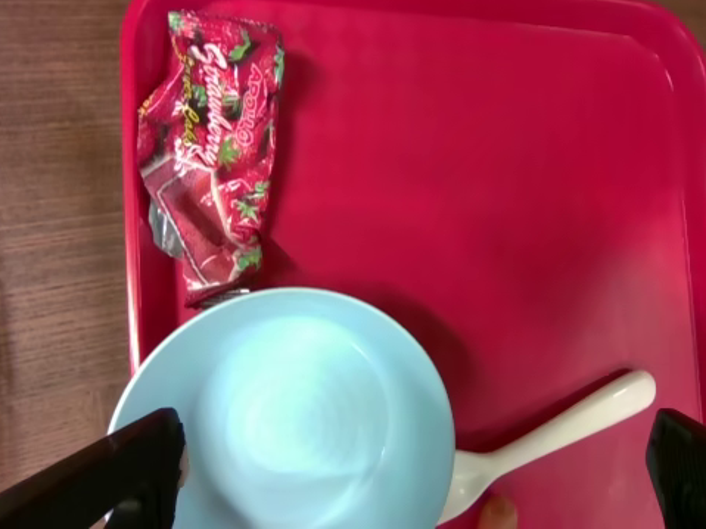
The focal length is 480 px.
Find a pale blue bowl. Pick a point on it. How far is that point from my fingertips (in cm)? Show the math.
Where the fingertips would meet: at (415, 433), depth ≈ 9.5 cm
Pale blue bowl: at (296, 379), depth ≈ 21.1 cm
Forward = object depth - fingertip depth = 21.1 - 9.5 = 11.6 cm
Right of the fingertips ≈ -5.4 cm
Down from the fingertips ≈ 1.7 cm
Distance = sqrt(forward^2 + right^2 + down^2) = sqrt(11.6^2 + (-5.4)^2 + 1.7^2) = 12.9 cm
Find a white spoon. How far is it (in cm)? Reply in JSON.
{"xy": [624, 397], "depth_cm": 24.8}
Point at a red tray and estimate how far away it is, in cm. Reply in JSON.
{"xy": [500, 202], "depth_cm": 24.8}
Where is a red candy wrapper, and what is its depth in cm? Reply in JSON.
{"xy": [205, 152], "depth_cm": 19.9}
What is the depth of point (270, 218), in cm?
21.4
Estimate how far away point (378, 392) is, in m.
0.220
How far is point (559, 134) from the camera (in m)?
0.260
